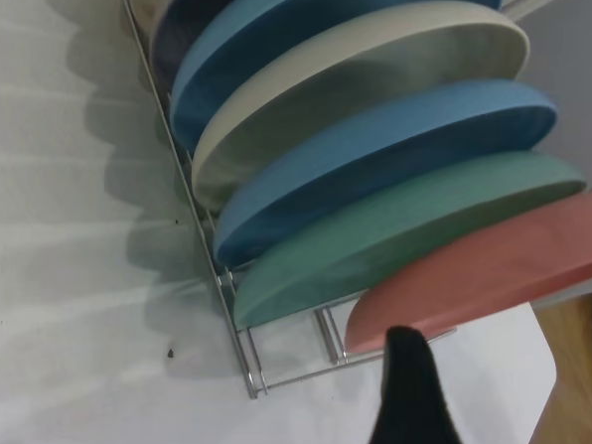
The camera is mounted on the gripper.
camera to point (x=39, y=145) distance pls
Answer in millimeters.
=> Roughly 278 mm from the viewpoint.
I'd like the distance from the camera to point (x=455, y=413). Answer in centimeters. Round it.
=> It's 45 cm away.
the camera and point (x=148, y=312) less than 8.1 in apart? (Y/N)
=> N
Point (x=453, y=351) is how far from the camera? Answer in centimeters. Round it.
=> It's roughly 47 cm from the lens.
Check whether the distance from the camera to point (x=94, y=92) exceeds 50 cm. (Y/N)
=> N
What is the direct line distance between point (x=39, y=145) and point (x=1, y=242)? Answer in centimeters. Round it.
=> I'd say 5 cm.
